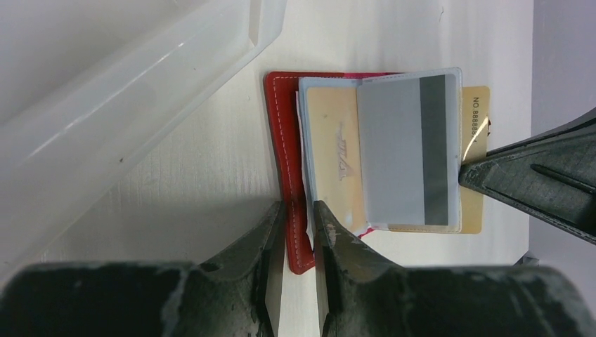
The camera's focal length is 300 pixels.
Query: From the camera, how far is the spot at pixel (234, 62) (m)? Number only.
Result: 0.132
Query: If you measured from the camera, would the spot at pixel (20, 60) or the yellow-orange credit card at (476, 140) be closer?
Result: spot at pixel (20, 60)
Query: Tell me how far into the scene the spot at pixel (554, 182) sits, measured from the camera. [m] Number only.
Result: 0.158
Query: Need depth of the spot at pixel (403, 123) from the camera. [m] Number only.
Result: 0.169
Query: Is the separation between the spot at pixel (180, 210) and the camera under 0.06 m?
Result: no
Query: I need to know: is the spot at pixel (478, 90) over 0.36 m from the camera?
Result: no
